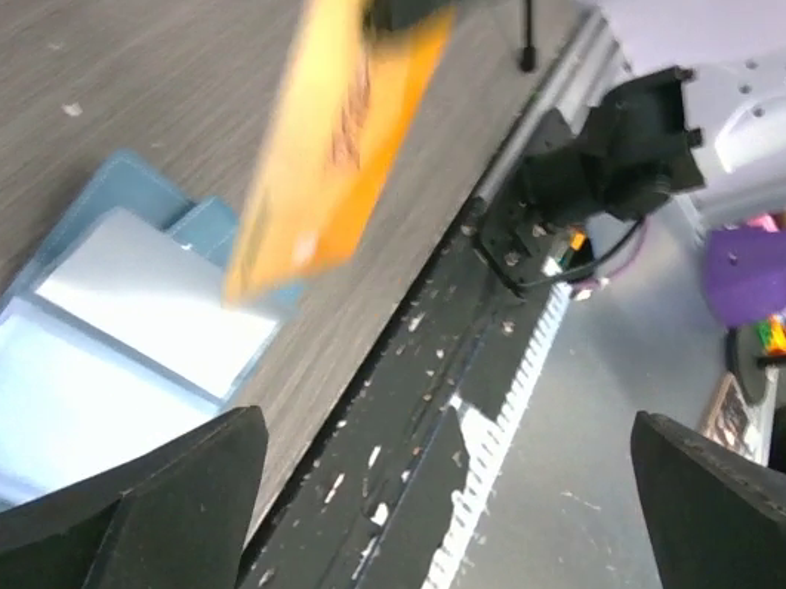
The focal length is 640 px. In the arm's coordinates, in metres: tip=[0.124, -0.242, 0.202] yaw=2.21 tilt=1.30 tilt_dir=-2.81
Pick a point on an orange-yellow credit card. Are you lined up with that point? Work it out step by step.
Orange-yellow credit card: pixel (354, 82)
Spot straight below the gripper: (120, 471)
Offset right in the image ≈ -0.034 m, ignoring height (the point only appears right of the landing spot because of the viewpoint)
Offset up in the image ≈ 0.071 m
Image right, in the arm's axes = (cos(yaw), sin(yaw)) = (cos(2.21), sin(2.21)) = (-0.597, 0.803)
Image up, in the arm's axes = (-sin(yaw), cos(yaw)) = (-0.803, -0.597)
Move = offset right · image right + offset up · image up = -0.034 · (-0.597, 0.803) + 0.071 · (-0.803, -0.597) = (-0.037, -0.070) m
New position = tip + move = (0.124, -0.242) + (-0.037, -0.070) = (0.087, -0.312) m
Distance to move = √((-0.037)² + (-0.070)²) = 0.079 m
Lined up (within 0.02 m)? 0.079 ≥ 0.02, so no
